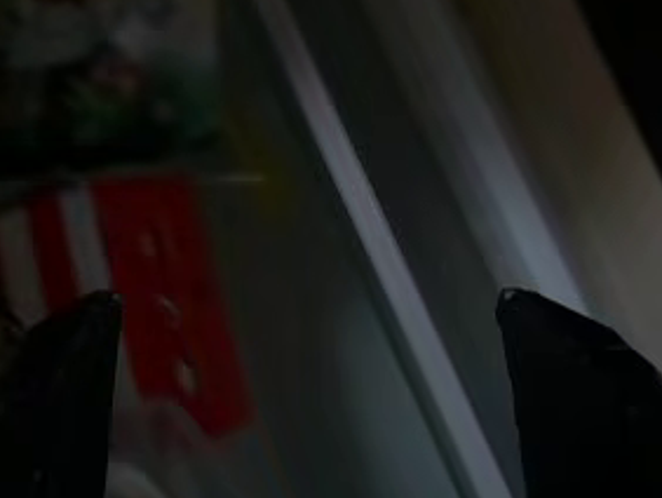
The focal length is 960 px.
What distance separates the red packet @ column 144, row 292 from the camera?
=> 13.5 in.
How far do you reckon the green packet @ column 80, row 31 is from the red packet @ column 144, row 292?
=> 3.9 in.
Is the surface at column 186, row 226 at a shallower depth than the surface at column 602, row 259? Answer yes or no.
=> Yes.
